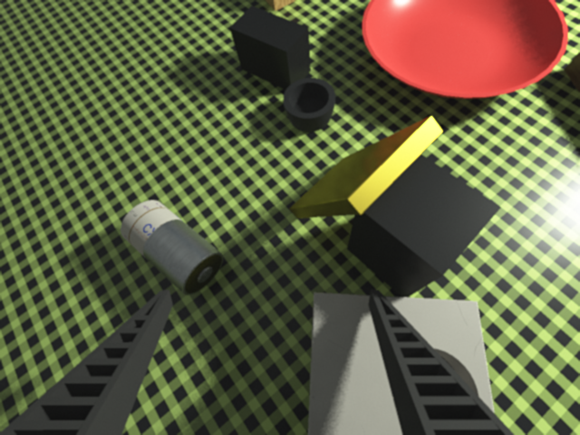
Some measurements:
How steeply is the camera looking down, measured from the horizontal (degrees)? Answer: 66
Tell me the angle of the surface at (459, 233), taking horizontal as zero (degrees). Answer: 0
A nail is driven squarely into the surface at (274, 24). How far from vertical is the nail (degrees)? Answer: 0
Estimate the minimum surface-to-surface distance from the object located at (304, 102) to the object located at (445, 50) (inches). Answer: 1.5
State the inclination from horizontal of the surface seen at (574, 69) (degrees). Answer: 90
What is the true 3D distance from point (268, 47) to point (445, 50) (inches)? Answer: 5.9
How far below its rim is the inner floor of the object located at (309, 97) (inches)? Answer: 0.6
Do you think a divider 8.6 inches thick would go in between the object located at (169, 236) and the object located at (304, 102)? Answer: nope
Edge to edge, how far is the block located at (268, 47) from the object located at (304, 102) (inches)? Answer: 0.4
